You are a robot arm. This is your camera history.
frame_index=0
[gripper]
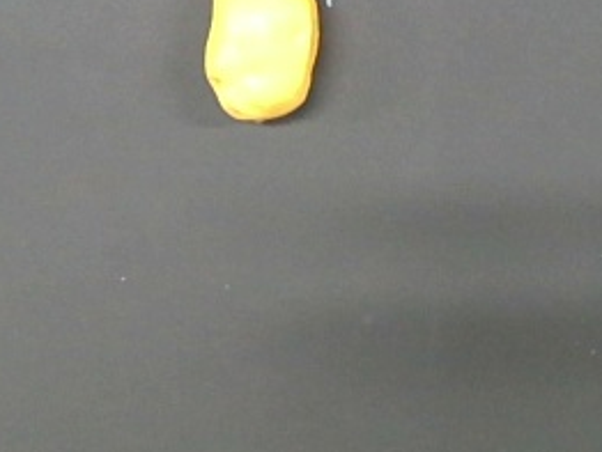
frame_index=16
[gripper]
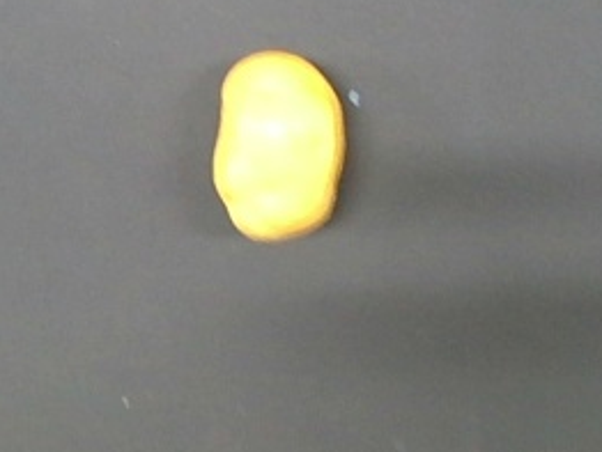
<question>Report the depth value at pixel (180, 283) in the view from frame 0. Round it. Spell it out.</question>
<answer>fifty-eight centimetres</answer>
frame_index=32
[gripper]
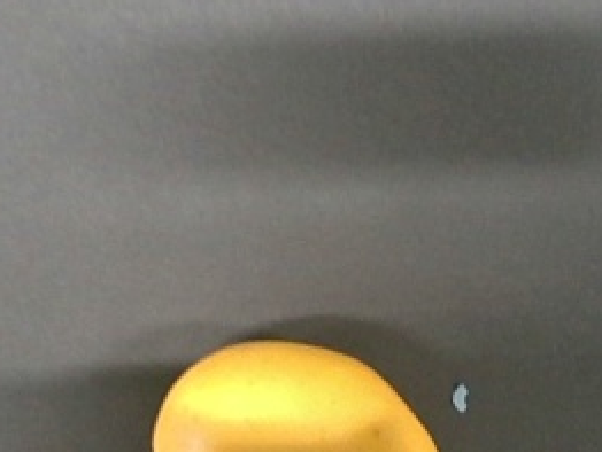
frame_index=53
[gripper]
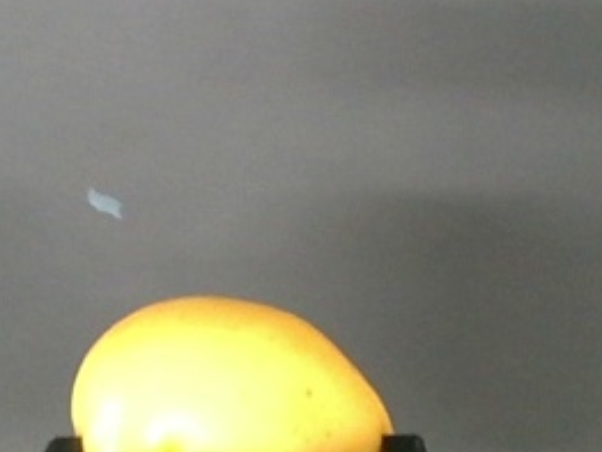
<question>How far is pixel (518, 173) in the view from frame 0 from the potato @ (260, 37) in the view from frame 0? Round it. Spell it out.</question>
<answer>eighteen centimetres</answer>
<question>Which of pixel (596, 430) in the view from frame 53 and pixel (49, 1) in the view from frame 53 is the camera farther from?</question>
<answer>pixel (596, 430) in the view from frame 53</answer>
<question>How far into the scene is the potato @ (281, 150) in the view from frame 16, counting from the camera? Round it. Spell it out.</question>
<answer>forty-three centimetres</answer>
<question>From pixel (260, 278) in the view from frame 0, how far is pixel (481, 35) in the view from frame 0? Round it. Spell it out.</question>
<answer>twenty centimetres</answer>
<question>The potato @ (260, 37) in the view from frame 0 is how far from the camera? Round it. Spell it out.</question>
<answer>forty-nine centimetres</answer>
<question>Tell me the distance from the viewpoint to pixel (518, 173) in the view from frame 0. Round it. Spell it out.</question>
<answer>fifty-five centimetres</answer>
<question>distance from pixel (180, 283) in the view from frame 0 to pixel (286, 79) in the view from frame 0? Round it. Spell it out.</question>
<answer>sixteen centimetres</answer>
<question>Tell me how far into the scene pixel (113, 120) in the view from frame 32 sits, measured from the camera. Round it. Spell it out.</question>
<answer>nineteen centimetres</answer>
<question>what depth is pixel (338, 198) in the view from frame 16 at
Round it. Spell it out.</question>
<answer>forty-eight centimetres</answer>
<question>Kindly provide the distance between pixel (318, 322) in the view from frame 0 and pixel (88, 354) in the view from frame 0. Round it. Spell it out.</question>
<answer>fifteen centimetres</answer>
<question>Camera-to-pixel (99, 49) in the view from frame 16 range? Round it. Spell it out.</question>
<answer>forty-six centimetres</answer>
